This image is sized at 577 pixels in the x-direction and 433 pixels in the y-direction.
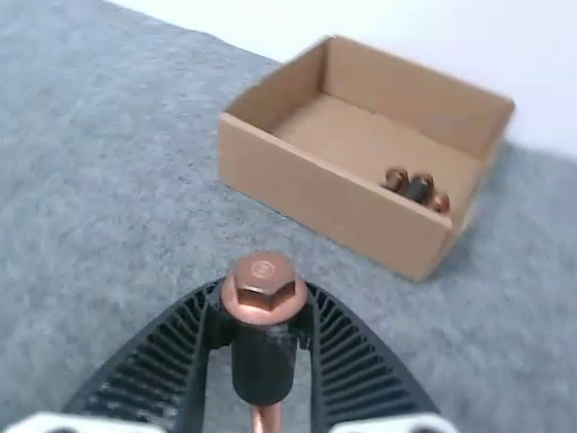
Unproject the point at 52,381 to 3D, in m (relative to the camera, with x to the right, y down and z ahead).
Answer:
(-0.135, 0.094, 0.258)

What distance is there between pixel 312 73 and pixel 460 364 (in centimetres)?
29.5

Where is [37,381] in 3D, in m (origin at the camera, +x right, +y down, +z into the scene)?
(-0.143, 0.094, 0.257)

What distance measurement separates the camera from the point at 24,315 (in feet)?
0.92

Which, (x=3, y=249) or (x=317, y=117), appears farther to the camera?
(x=317, y=117)

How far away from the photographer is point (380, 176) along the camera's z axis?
40.8 cm

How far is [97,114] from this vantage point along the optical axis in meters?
0.41

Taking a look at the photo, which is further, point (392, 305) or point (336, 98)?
point (336, 98)

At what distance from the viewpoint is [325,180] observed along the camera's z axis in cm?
31.2

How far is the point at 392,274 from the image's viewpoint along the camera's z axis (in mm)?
336

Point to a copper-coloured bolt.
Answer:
(263,287)

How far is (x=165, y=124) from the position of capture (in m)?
0.42

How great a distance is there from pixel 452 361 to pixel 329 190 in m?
0.14

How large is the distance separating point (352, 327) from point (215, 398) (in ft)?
0.61

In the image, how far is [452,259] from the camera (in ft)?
1.16

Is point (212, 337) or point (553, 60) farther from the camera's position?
point (553, 60)

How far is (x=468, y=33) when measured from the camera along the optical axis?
43.3cm

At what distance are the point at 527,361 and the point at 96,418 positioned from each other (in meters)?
0.30

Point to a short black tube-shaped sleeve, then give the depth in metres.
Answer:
(262, 350), 0.121 metres
